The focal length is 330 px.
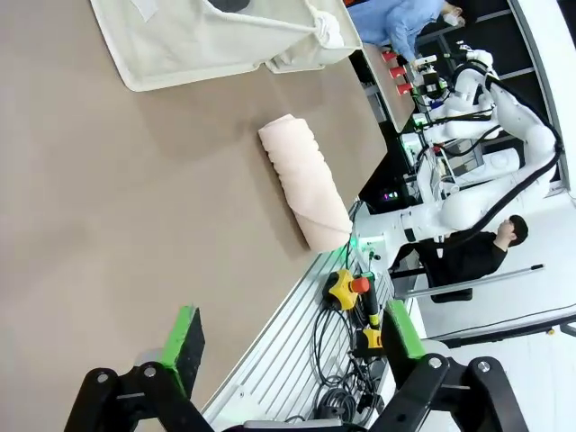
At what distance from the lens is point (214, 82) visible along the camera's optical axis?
16.78 inches

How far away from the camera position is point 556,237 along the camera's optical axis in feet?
8.508

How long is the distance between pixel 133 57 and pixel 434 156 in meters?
2.533

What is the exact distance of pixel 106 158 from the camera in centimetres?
27.5

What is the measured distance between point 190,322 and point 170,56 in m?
0.277

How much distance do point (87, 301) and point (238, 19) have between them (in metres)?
0.290

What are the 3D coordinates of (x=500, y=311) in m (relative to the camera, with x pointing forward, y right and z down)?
(2.391, 1.894, 0.807)

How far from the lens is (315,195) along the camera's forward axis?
472 mm

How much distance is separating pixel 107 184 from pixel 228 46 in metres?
0.200

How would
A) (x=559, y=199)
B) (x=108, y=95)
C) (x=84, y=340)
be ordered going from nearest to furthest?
(x=84, y=340) → (x=108, y=95) → (x=559, y=199)

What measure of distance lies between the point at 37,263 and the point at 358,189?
26.66 inches

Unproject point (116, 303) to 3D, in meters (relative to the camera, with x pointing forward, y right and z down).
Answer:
(0.255, -0.151, 0.073)

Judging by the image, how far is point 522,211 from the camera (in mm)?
755

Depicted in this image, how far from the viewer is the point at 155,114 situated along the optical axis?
13.11 inches

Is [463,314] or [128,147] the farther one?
[463,314]

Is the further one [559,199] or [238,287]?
[559,199]

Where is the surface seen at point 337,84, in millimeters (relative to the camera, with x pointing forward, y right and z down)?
(823, 136, -369)

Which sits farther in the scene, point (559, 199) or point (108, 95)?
point (559, 199)

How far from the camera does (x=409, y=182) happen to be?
1.914 m

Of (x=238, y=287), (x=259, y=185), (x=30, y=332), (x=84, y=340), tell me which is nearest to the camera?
(x=30, y=332)

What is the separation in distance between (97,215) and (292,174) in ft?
0.922

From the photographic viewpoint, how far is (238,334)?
0.364 meters

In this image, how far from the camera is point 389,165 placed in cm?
192.7
